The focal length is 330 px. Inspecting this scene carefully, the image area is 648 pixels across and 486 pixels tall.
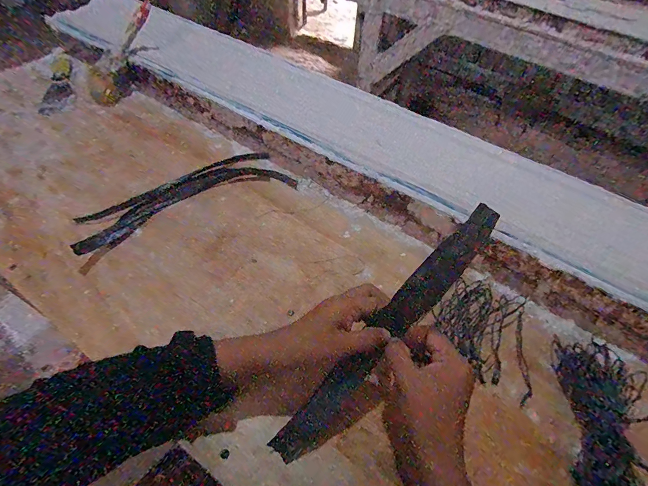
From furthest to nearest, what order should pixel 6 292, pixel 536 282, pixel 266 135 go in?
pixel 266 135 → pixel 536 282 → pixel 6 292

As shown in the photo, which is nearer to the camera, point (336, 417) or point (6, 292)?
point (336, 417)

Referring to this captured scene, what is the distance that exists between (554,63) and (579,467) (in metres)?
1.143

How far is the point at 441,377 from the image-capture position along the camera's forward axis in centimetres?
36.4

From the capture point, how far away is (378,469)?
31.7cm

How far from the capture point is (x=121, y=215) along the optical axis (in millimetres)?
449

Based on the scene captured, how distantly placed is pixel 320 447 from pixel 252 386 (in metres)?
0.089

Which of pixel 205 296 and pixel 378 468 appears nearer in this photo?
pixel 378 468

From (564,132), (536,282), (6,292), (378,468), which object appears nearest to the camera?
(378,468)

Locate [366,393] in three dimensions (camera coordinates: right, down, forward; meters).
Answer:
(0.045, 0.159, 0.353)

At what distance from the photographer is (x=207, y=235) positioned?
18.16 inches

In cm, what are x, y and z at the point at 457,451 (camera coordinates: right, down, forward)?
(12.8, 20.1, 32.1)

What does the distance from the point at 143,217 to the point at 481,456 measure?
486 millimetres

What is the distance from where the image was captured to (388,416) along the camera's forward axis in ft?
1.123

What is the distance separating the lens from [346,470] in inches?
12.43

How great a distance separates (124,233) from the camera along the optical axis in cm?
43.9

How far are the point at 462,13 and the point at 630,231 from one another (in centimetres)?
91.8

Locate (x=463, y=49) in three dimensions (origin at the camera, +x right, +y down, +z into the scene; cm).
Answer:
(47.0, -64.9, 111.9)

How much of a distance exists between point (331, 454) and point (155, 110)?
23.57 inches

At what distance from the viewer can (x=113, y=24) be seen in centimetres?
73.9

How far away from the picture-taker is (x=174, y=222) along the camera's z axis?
458 mm

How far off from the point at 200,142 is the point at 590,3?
1.275 meters

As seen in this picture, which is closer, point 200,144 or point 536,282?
point 536,282
